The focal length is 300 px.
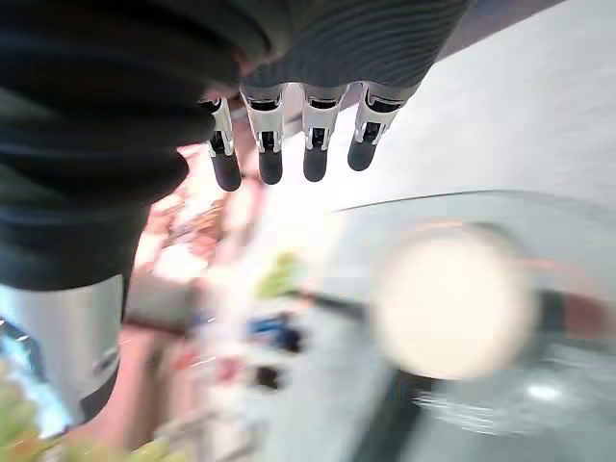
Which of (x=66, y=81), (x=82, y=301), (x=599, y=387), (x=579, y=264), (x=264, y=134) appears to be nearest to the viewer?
(x=66, y=81)

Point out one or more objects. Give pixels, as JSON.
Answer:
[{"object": "plate", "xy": [452, 303]}]

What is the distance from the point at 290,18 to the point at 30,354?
0.306 ft

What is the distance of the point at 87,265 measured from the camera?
6.1cm

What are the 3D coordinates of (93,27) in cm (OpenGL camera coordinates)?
(-2.7, 2.9, -4.0)

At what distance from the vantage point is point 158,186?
0.202 feet

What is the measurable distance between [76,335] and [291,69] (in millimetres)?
84

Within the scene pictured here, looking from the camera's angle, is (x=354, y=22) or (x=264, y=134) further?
(x=264, y=134)

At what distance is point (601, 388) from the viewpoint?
0.220m

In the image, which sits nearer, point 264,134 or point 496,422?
point 264,134

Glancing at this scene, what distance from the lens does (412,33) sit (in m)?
0.072

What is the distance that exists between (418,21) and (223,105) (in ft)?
0.208

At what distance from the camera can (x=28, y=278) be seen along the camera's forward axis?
0.057 m

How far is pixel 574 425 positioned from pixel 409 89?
28.1cm

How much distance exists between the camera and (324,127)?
0.494 ft

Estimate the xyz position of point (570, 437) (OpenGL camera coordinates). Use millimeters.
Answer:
(202, -142, -224)

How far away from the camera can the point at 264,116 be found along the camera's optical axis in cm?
13.5

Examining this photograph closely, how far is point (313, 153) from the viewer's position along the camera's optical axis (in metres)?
0.173
